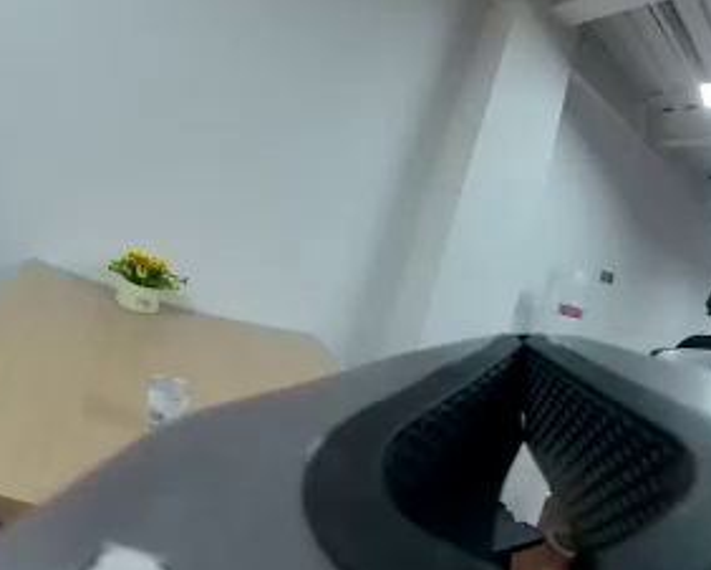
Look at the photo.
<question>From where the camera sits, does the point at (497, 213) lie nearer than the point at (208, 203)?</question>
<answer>no</answer>
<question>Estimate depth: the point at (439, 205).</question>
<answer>~5.0 ft</answer>
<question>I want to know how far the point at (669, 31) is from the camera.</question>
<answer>~4.5 ft</answer>
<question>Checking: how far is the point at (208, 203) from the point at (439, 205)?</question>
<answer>~2.8 ft</answer>
